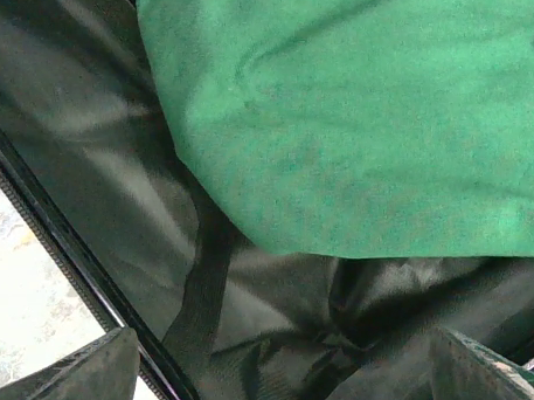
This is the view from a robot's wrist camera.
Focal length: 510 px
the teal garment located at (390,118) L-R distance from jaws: Right by 51 mm
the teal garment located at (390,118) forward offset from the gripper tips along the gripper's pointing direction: 125 mm
